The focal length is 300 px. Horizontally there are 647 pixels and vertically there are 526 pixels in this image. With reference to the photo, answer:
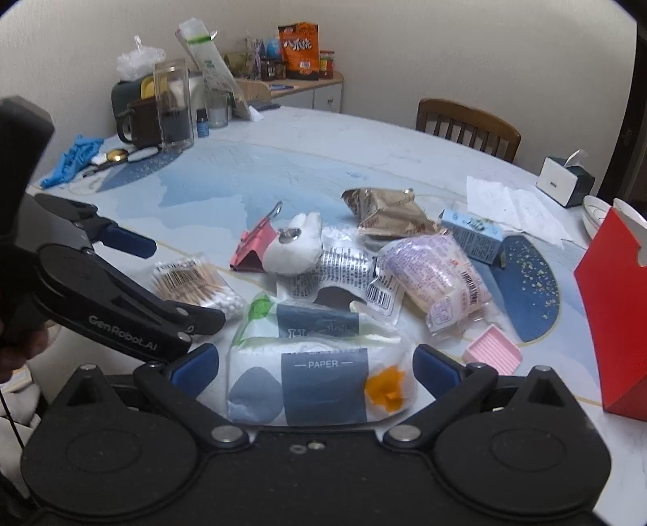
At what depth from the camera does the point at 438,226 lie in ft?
0.95

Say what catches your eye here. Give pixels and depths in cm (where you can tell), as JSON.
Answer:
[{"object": "tissue pack", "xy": [319, 380], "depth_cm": 15.0}, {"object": "red box", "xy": [614, 323]}]

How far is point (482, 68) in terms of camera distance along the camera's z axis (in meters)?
0.87

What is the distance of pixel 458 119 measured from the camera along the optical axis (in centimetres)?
103.5

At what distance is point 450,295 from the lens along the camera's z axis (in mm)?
205

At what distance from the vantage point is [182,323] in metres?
0.15

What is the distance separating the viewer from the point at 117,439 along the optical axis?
4.6cm

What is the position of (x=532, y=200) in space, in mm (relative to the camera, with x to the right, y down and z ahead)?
(385, -136, 427)

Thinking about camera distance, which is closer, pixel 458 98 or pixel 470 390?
pixel 470 390

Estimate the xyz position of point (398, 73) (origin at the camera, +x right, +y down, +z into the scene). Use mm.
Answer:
(347, -879, 1050)

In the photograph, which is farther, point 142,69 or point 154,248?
point 142,69

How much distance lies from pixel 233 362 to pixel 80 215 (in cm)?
15.7

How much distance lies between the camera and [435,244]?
0.756 ft

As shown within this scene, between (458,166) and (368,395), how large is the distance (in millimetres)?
501

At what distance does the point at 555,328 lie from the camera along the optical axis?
22.9 cm

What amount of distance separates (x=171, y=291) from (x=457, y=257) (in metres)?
0.23

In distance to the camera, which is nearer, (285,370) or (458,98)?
(285,370)

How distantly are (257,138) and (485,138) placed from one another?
1.01 meters
